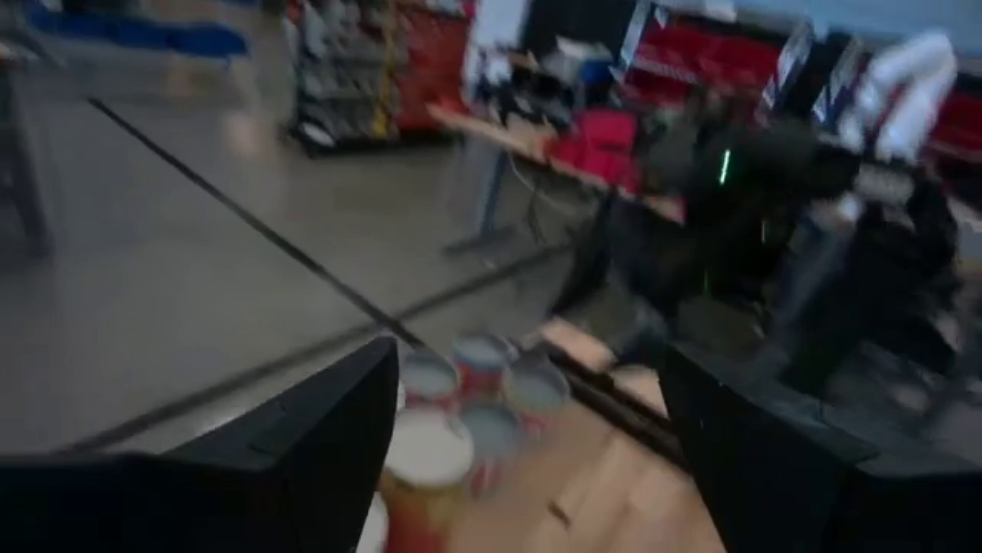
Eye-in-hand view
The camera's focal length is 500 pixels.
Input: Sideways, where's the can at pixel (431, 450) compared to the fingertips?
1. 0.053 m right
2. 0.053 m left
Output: 2
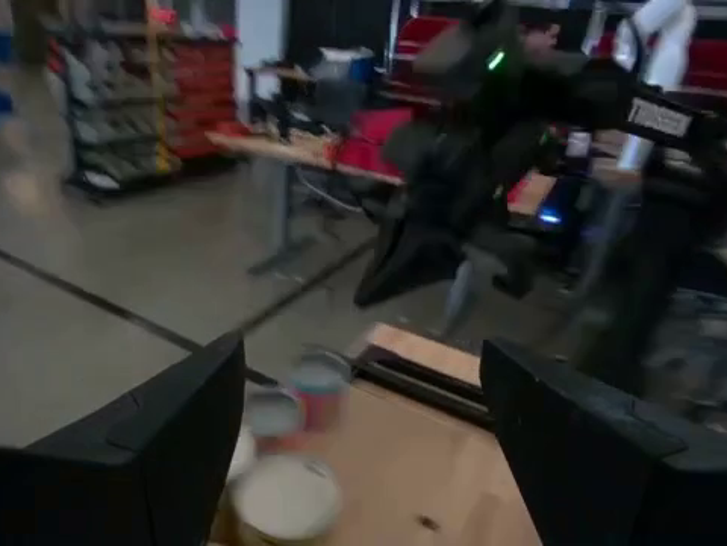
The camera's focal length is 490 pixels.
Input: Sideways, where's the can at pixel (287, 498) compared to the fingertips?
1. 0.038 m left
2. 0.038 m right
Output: 1
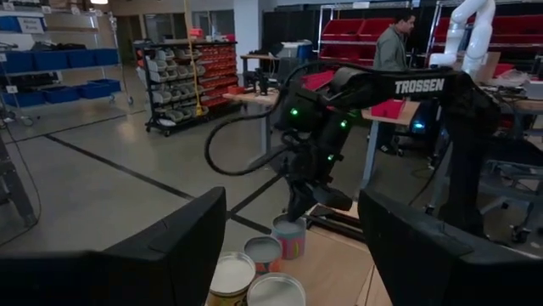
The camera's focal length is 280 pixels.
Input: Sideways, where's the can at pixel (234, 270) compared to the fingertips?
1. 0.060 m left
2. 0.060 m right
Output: 1
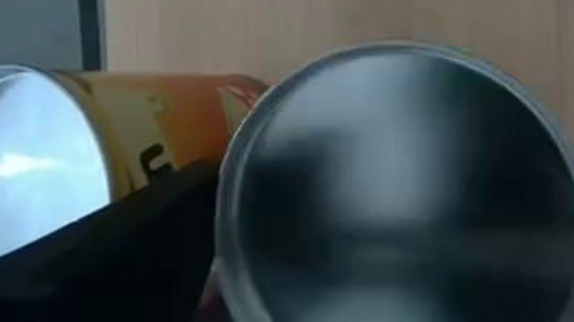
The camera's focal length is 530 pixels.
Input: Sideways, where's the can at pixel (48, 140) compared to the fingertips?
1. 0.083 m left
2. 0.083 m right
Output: 1
